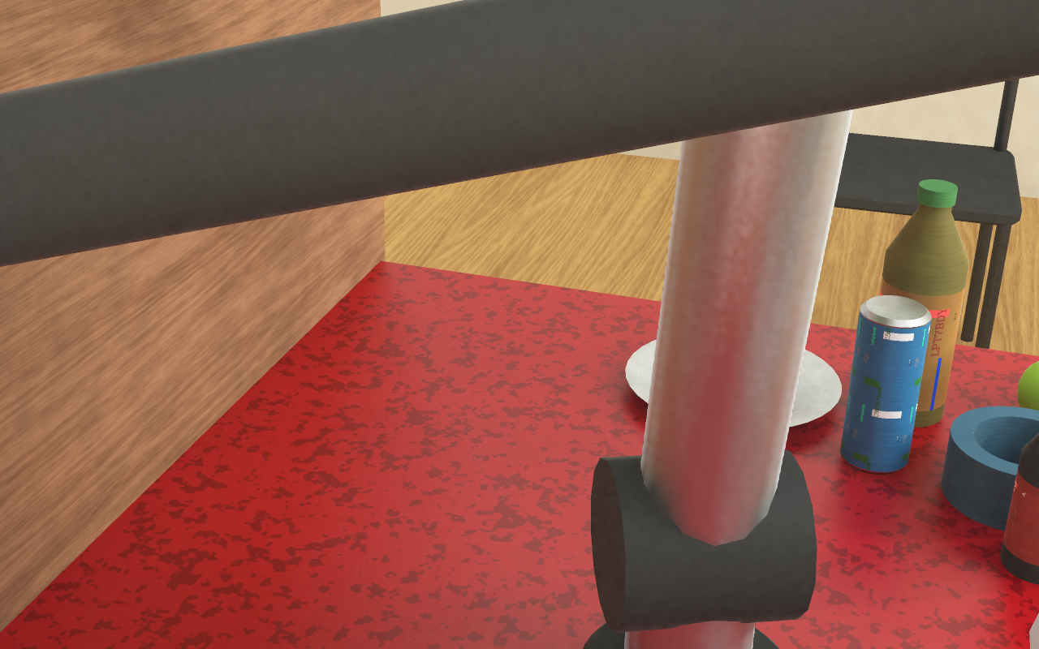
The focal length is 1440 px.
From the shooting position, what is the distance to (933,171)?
298.6cm

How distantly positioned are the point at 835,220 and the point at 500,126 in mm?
3633

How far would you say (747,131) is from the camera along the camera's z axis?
0.63 metres

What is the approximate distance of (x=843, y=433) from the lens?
3.724ft

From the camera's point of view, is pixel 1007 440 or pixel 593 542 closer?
pixel 593 542

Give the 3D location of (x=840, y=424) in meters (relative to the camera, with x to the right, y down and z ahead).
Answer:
(0.267, 0.083, 1.196)

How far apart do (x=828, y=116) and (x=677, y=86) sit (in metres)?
0.18

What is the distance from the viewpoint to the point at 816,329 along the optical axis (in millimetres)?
1361

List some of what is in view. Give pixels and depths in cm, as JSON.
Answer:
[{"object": "can", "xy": [885, 384], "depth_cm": 108.7}]

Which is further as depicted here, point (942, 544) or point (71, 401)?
point (942, 544)

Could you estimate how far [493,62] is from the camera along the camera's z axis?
1.555 ft

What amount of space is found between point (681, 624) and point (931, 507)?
36.4 cm

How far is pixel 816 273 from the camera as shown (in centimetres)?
68.9

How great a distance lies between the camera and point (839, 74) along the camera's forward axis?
0.47 meters

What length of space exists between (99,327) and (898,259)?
616 mm

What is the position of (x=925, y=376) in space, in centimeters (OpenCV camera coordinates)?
(33.2, 4.2, 117.4)

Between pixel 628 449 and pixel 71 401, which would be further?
pixel 628 449

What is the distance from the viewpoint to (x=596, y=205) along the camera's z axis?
405.6 centimetres
